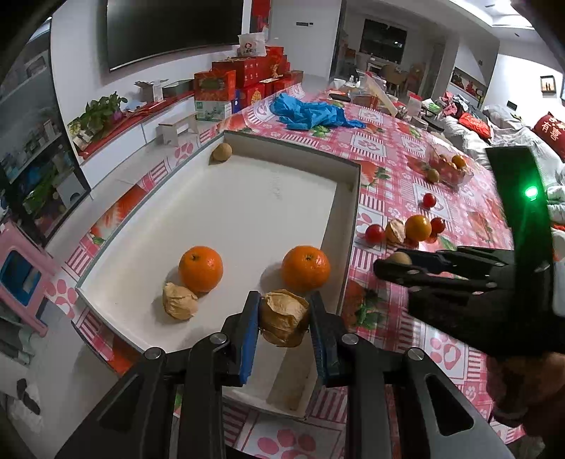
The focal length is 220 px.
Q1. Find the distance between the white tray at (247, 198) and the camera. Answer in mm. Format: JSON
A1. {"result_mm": 249}

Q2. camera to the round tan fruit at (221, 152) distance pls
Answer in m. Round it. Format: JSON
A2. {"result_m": 0.28}

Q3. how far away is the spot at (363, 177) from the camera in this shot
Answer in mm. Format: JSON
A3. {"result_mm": 313}

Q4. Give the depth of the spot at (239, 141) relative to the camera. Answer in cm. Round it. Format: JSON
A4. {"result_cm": 29}

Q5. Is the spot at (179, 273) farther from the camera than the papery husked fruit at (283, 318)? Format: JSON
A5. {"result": true}

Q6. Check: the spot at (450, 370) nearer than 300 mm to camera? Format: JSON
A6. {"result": true}

